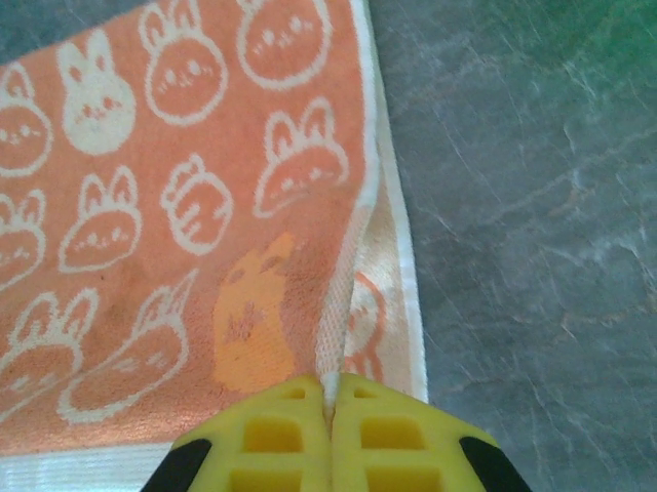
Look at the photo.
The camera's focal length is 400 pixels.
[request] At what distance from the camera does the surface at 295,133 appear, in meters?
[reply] ~0.185 m
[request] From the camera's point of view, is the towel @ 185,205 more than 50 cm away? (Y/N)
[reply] N
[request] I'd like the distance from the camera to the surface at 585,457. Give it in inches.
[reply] ~6.1 in
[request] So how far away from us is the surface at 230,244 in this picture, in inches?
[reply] ~7.1 in
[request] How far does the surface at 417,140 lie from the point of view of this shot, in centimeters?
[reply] ~17.8 cm
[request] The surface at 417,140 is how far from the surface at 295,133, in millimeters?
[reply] ~56 mm
